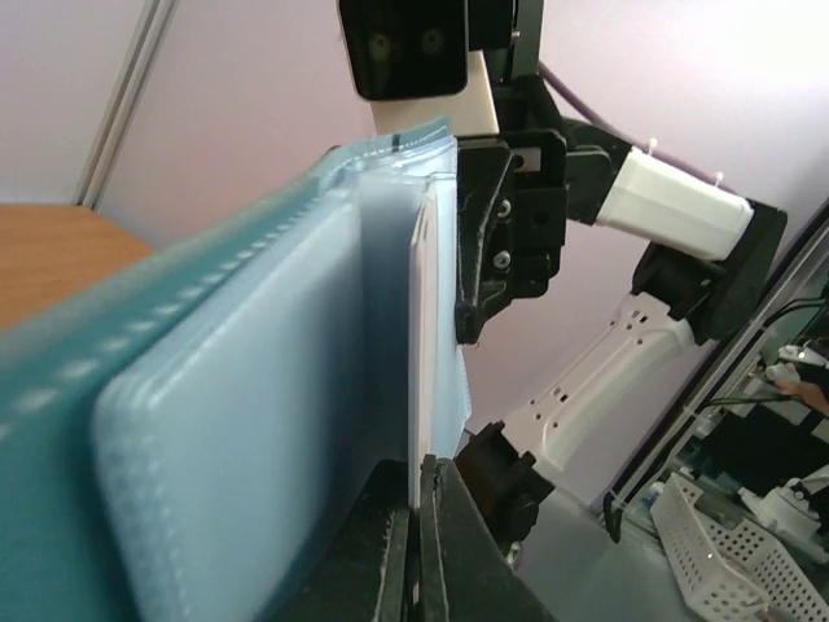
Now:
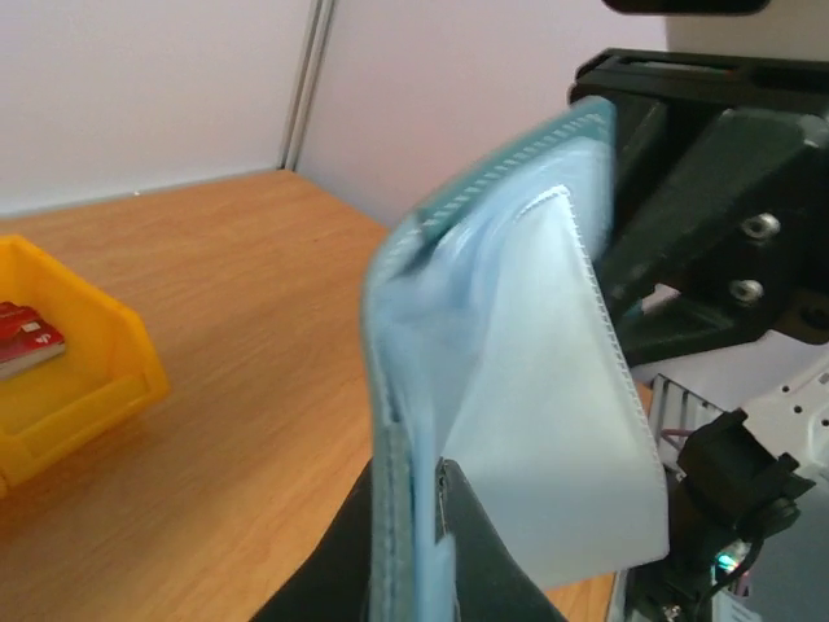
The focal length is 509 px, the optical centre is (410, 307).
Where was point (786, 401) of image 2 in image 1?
[532, 410]
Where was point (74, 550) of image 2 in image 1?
out of view
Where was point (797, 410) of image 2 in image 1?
[538, 417]
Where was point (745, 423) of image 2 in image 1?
[503, 431]
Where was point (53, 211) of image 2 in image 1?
out of view
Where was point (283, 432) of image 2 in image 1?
hidden
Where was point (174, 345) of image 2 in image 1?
out of view
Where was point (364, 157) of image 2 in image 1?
[176, 203]
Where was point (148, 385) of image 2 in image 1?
out of view
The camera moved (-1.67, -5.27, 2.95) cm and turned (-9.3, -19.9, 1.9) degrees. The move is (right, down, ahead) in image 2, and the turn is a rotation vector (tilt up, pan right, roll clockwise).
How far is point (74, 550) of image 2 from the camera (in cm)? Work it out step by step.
Same point in image 1: out of view, so can't triangulate
Depth ≈ 31.7 cm
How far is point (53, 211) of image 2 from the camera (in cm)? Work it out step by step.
Same point in image 1: out of view, so can't triangulate
Depth ≈ 58.0 cm
